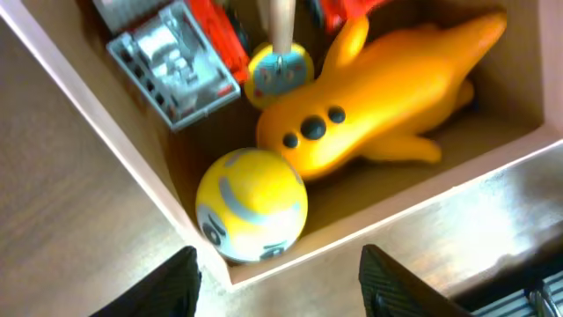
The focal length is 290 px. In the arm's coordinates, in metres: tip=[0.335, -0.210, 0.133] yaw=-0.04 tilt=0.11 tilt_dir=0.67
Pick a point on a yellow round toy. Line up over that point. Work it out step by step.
Yellow round toy: at (251, 199)
Where the gripper would land: (273, 201)
Error right in the image ≈ -0.010 m
Error up in the image ≈ 0.001 m
Image right, in the arm's axes = (cos(yaw), sin(yaw)) = (cos(-0.04), sin(-0.04)) = (0.999, -0.040)
Image up, in the arm's axes = (-sin(yaw), cos(yaw)) = (0.040, 0.999)
Move = error right * image right + error up * image up = -0.010 * (0.999, -0.040) + 0.001 * (0.040, 0.999) = (-0.010, 0.001) m
Target = tip + move = (0.335, -0.210) + (-0.010, 0.001) = (0.325, -0.209) m
Length of the move = sqrt((-0.010)^2 + 0.001^2) = 0.010 m
Already lined up (within 0.02 m)? 0.010 < 0.02, so yes
